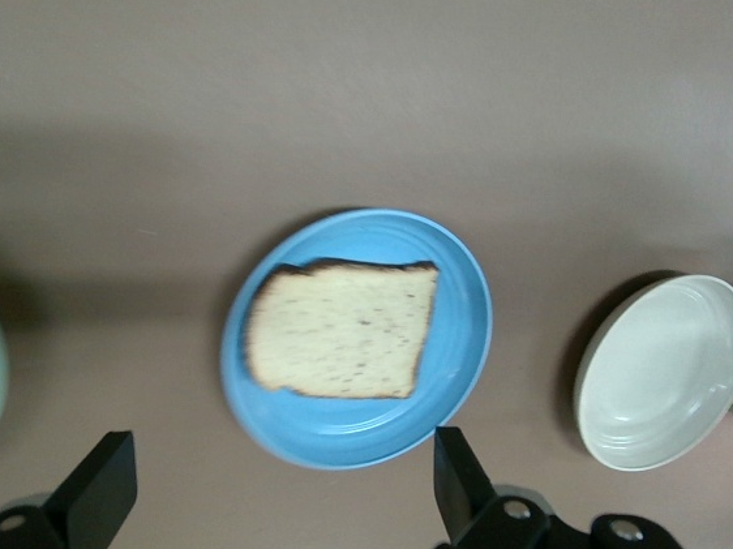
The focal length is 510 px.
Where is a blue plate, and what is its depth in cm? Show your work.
Position in the image: (329, 433)
Edges: (255, 439), (457, 238)
Size in the image = √((457 − 255)² + (439 − 238)²) = 285 px
Actual size ≈ 19.7 cm
Distance = focal length × actual size / size in the image = 510 × 19.7 / 285 = 35.3 cm
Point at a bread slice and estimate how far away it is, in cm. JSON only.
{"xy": [337, 329], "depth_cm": 35.1}
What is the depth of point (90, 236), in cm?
30.7
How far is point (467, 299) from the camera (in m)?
0.382
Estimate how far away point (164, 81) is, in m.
0.298
